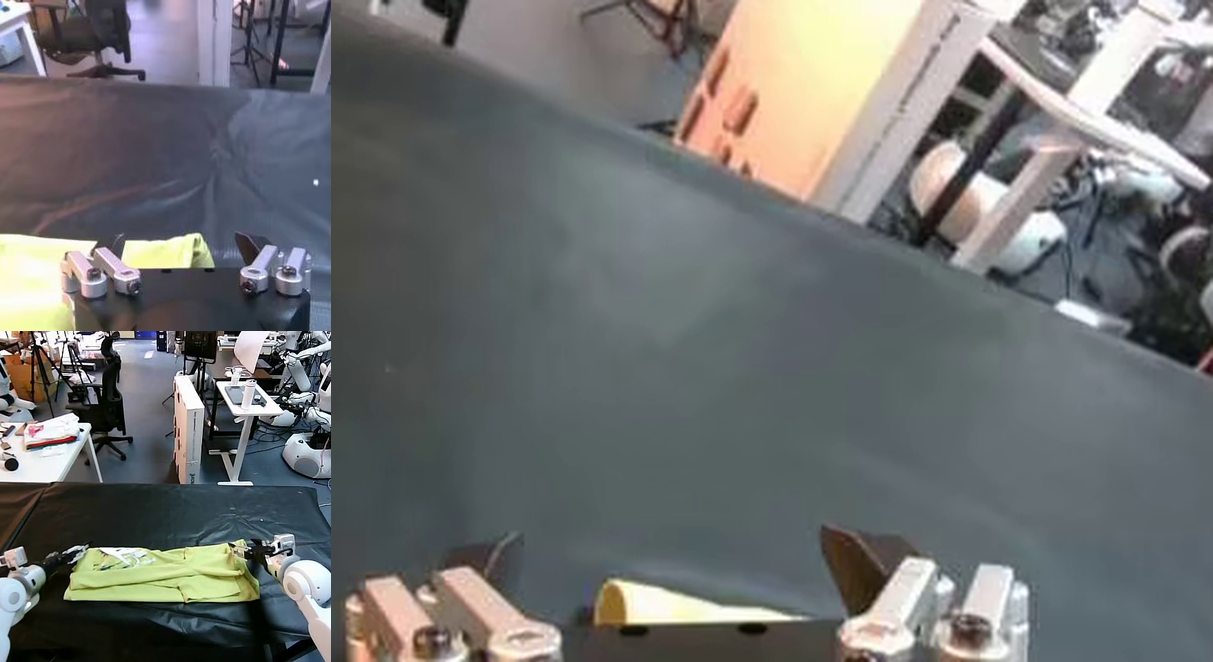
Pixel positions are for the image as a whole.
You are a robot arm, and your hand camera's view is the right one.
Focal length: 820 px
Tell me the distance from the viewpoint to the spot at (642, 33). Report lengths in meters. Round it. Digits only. 3.39
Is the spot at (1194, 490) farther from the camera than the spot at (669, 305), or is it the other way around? spot at (1194, 490)
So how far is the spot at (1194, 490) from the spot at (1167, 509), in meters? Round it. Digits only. 0.05
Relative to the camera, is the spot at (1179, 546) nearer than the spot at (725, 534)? no
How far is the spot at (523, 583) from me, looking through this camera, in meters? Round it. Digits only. 0.24
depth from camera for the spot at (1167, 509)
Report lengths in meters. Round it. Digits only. 0.49
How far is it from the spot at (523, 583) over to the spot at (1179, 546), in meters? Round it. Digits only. 0.37
